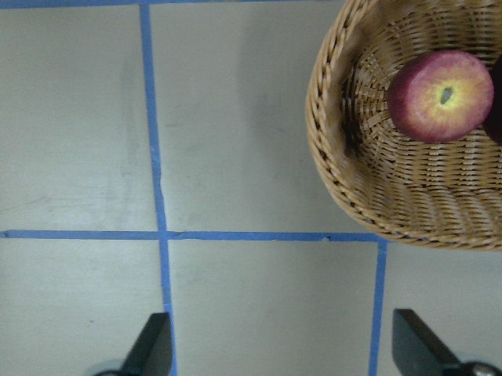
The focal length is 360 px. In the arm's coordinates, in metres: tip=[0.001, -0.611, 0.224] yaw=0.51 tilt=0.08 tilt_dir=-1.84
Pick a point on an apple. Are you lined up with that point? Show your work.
Apple: pixel (440, 94)
Where the gripper would land: (275, 207)
Gap right in the image ≈ 0.124 m
Gap up in the image ≈ 0.105 m
Image right, in the arm's axes = (cos(yaw), sin(yaw)) = (cos(0.51), sin(0.51)) = (0.873, 0.488)
Image up, in the arm's axes = (-sin(yaw), cos(yaw)) = (-0.488, 0.873)
Move = gap right × image right + gap up × image up = 0.124 × (0.873, 0.488) + 0.105 × (-0.488, 0.873) = (0.057, 0.152) m
Target = tip + move = (0.001, -0.611) + (0.057, 0.152) = (0.058, -0.459) m
Length of the move = √(0.057² + 0.152²) = 0.162 m
Lined up (within 0.02 m)? 0.162 ≥ 0.02, so no
